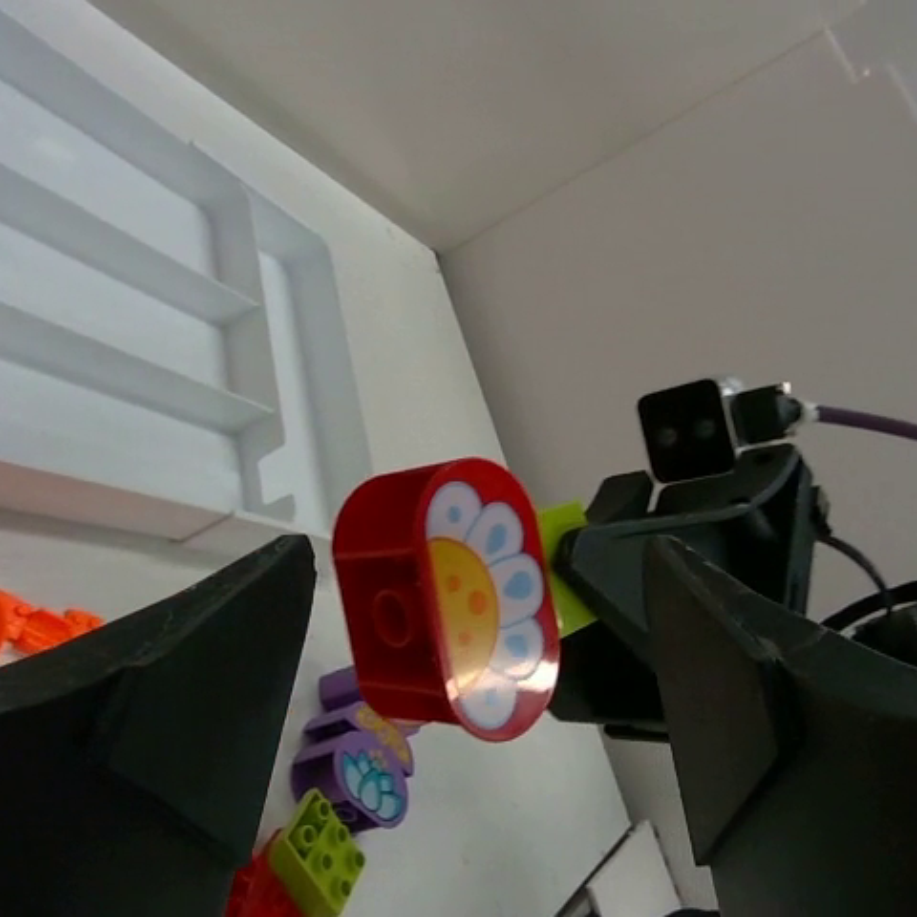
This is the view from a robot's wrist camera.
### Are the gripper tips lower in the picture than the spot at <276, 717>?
nope

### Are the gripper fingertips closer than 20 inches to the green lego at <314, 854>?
yep

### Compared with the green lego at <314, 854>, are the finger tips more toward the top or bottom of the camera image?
top

